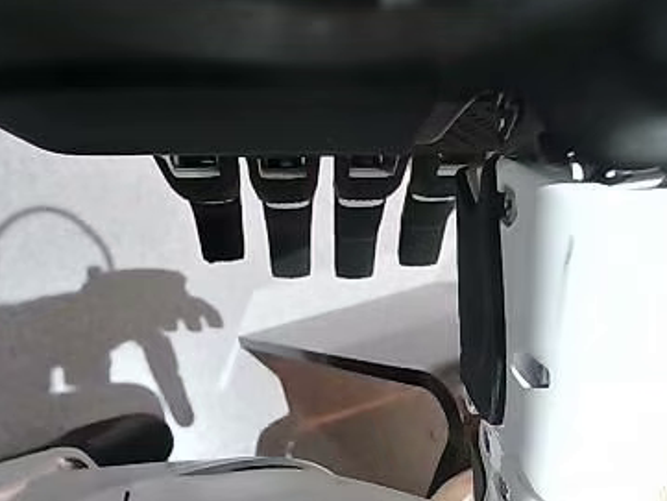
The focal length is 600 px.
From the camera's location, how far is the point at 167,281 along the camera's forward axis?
1.789 ft

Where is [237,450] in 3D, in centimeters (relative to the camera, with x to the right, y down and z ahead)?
(-9.1, 19.0, 55.3)

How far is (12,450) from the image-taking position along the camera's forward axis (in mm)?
496

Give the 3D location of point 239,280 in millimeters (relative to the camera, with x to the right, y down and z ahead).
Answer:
(-89, 29, 564)

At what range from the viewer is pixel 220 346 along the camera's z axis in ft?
1.819

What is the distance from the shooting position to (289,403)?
0.571 meters

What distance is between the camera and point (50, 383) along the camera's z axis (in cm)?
50.9

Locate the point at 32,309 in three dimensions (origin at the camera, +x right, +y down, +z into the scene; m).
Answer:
(-0.258, 0.051, 0.510)

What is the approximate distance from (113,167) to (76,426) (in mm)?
230

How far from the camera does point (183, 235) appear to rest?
552 millimetres

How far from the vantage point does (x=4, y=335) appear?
0.502 metres

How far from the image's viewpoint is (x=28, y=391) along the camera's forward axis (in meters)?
0.503

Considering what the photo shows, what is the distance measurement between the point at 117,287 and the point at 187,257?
0.067 meters

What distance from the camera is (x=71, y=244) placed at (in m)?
0.524

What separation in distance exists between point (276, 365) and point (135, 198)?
0.199 metres
